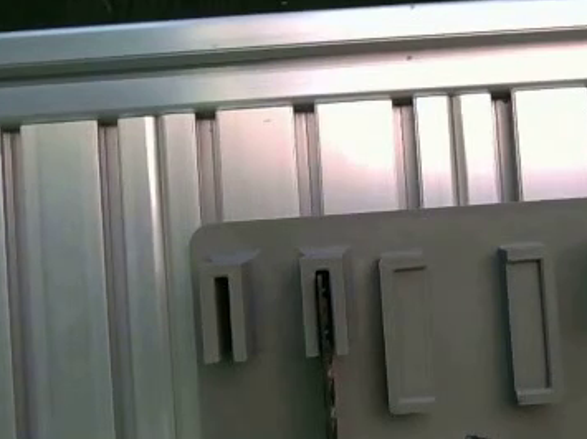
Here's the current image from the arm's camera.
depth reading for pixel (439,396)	25 centimeters.
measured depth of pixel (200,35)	26 centimeters.
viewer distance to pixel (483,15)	25 centimeters.
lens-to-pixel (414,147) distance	26 centimeters.
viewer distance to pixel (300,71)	26 centimeters.
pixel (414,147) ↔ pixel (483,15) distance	6 centimeters.
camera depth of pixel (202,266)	24 centimeters.
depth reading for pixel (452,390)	25 centimeters.
